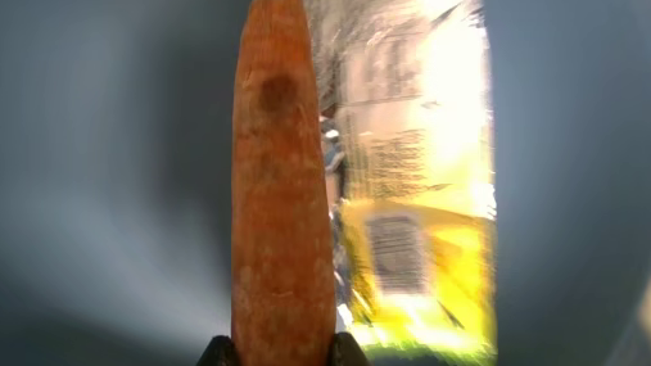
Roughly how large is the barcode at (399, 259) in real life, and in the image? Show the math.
Actual span ~ 2.5 cm
Endpoints: (392, 215), (406, 294)
Span in the image = sqrt((406 - 392)**2 + (294 - 215)**2) = 80 px
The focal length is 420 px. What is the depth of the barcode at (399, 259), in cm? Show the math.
Distance from the camera = focal length * actual span / span in the image = 420 * 2.5 / 80 = 13.1 cm
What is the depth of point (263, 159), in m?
0.09
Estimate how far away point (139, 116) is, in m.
0.14
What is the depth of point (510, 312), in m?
0.14
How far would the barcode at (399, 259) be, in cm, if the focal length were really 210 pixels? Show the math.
Distance from the camera = focal length * actual span / span in the image = 210 * 2.5 / 80 = 6.6 cm
